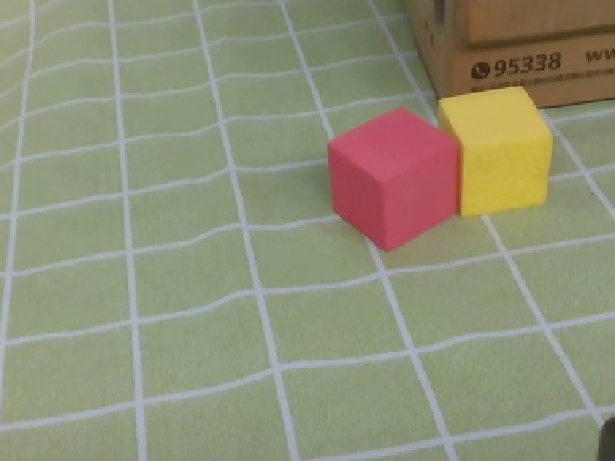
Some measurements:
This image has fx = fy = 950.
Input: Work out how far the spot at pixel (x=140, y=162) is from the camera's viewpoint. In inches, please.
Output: Roughly 17.4in
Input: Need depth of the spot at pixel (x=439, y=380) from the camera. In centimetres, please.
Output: Roughly 32.9cm
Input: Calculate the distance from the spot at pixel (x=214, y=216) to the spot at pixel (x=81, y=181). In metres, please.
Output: Roughly 0.071m
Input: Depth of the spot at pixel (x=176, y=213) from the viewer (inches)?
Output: Roughly 16.2in
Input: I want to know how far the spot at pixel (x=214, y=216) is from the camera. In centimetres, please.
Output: Roughly 40.8cm
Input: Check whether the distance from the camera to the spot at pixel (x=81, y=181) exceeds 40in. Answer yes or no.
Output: No
